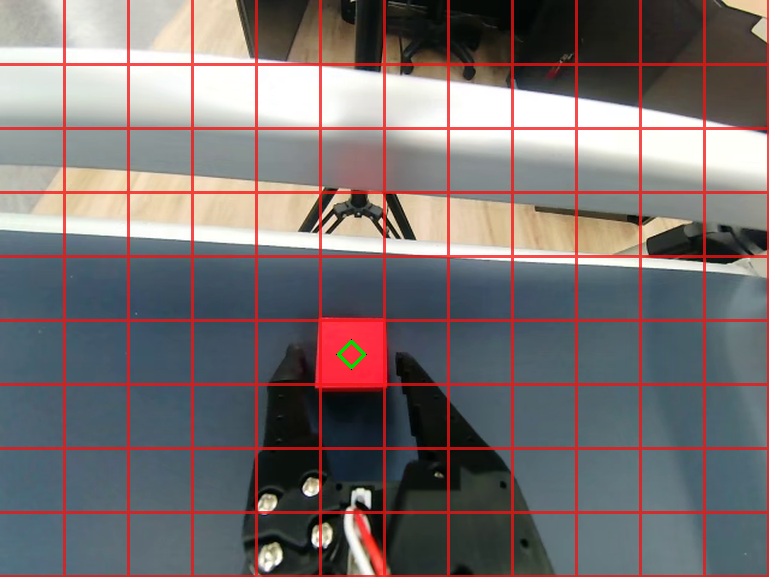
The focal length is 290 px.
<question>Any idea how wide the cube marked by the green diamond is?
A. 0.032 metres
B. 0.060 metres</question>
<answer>A</answer>
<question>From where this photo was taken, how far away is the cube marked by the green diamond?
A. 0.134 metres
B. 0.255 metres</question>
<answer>A</answer>
